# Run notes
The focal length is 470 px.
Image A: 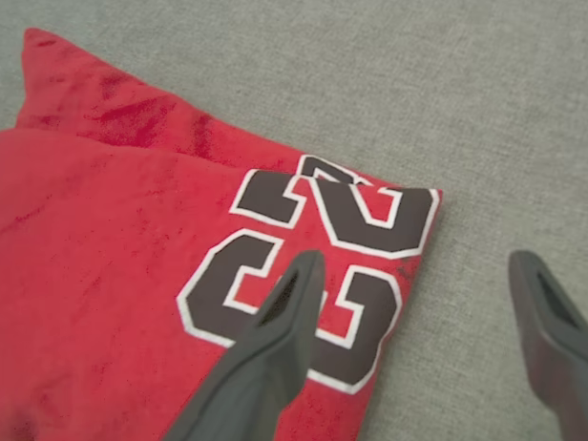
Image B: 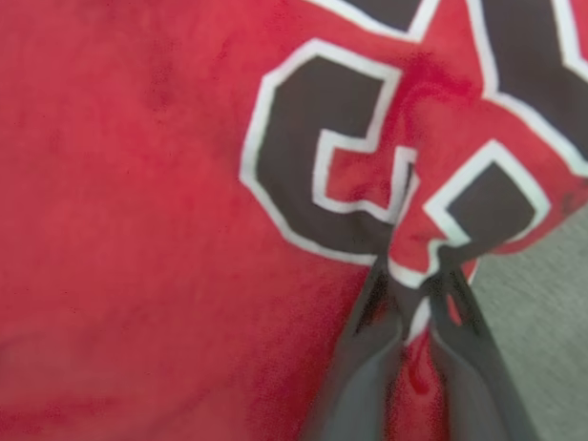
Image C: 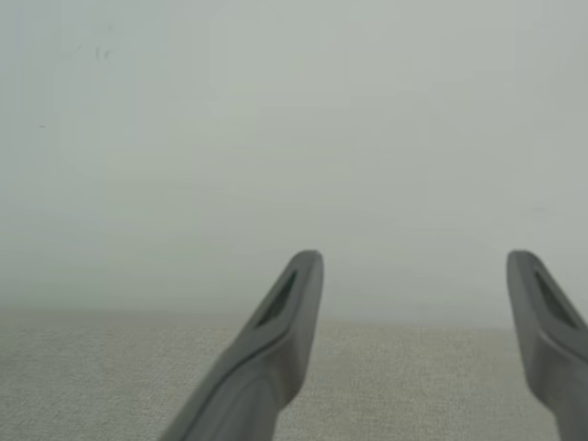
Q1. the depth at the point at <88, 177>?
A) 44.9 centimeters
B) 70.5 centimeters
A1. B

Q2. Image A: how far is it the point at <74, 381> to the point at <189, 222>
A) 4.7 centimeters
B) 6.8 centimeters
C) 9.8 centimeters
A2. B

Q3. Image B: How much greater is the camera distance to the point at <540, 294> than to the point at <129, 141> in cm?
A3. 2.1 centimeters

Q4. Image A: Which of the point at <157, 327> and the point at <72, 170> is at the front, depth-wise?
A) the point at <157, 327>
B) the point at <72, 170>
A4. A

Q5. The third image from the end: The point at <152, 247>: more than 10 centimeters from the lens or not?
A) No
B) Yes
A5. B

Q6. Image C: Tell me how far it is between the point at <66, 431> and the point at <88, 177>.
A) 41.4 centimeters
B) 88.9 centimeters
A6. A

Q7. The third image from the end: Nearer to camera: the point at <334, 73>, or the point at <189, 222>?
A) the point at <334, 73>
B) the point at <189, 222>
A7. B

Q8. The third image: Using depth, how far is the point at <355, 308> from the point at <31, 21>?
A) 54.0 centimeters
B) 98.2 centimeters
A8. A

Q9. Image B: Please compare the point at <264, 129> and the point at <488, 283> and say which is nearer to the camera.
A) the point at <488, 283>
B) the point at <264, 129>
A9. B

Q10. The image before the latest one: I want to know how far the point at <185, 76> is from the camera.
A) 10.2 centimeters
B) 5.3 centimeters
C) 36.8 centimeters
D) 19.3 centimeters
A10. A

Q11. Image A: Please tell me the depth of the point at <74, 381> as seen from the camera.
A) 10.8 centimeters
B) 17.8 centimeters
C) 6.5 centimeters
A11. B

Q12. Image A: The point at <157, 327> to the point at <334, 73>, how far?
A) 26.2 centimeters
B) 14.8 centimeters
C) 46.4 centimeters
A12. B

